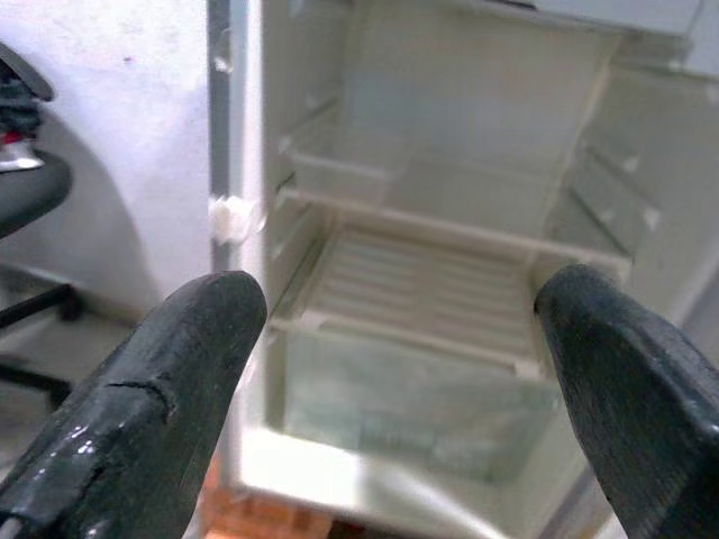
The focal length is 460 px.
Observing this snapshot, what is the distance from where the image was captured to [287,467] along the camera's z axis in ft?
2.130

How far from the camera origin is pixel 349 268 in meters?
0.662

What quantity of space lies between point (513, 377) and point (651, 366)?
0.517m

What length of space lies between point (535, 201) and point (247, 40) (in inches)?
19.86

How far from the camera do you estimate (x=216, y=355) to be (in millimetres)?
77

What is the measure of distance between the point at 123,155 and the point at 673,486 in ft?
3.442

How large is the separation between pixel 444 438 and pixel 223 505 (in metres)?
0.359

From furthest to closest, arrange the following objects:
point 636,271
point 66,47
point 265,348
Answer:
point 66,47 > point 265,348 > point 636,271

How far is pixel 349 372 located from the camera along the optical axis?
607mm

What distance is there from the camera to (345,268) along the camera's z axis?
2.167 ft

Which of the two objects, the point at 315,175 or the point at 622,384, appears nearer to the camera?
the point at 622,384

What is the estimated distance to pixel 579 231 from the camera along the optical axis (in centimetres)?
59.9

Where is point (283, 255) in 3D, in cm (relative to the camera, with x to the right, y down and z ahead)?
(-9.0, -1.1, 54.5)

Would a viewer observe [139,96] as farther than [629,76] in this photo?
Yes

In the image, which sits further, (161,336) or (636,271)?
(636,271)

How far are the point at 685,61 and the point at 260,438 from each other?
662mm

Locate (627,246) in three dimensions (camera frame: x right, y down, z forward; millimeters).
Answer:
(289, -20, 483)

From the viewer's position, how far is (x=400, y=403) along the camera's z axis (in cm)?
62.1

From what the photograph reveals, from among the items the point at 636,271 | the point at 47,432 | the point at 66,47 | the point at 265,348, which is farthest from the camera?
the point at 66,47

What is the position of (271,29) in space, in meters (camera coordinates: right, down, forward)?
(-0.069, -0.186, 0.357)

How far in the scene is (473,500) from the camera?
642mm

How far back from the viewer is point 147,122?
0.882 metres

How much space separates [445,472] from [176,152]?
0.756m
